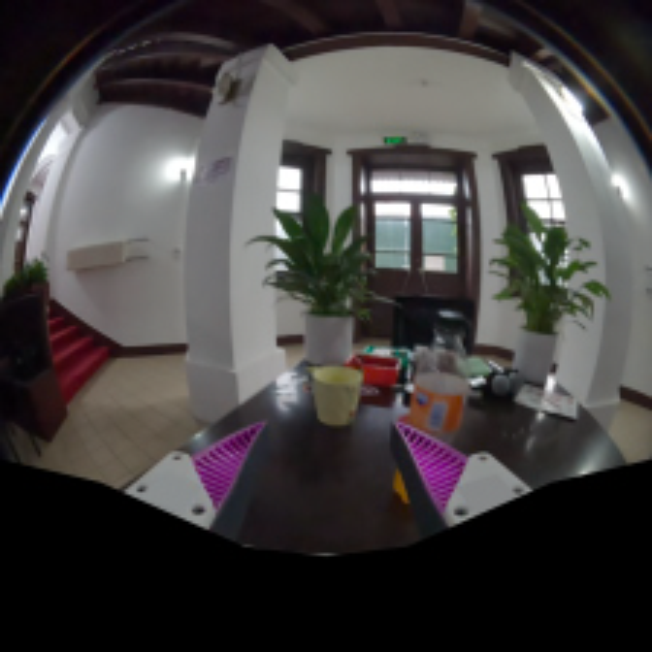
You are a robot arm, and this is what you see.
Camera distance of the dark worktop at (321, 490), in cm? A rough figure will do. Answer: Depth: 29 centimetres.
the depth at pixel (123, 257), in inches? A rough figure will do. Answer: 90 inches or so.
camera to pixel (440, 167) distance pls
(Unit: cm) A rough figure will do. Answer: Close to 320 centimetres.
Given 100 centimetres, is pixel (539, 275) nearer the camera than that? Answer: yes
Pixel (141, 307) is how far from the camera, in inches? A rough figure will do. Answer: 107 inches or so.
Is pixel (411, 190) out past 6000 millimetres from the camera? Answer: no
